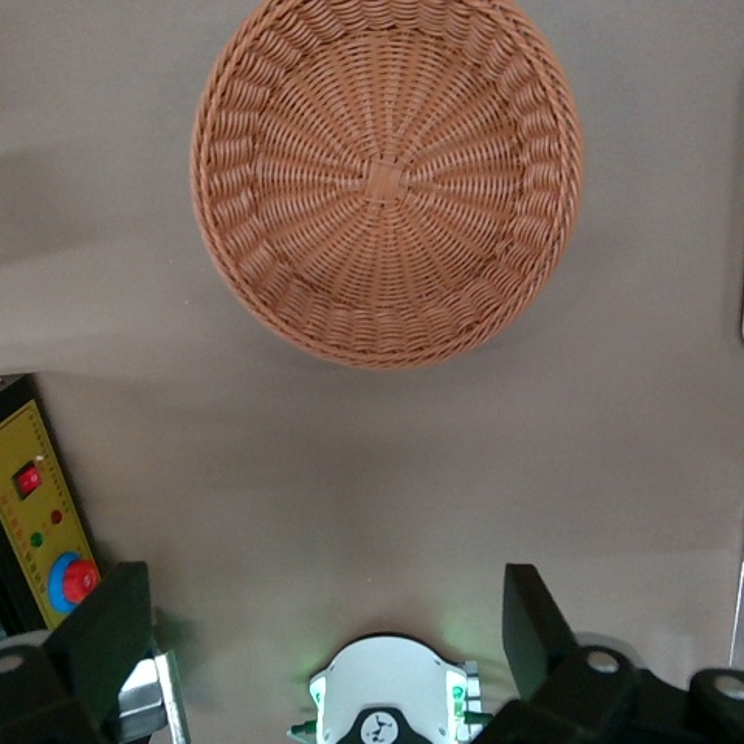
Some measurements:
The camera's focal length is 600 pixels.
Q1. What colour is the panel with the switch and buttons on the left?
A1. Yellow

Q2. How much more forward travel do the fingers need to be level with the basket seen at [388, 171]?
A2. 14.0 inches.

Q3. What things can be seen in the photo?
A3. A round wicker basket, a yellow control panel with a red button, a white device with green lights, and black gripper fingers on a grey surface.

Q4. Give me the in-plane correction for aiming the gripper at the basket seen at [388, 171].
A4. Right by 0.9 inches; up by 6.5 inches.

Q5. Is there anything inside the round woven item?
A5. No, it is empty.

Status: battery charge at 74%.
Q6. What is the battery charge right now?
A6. 74%

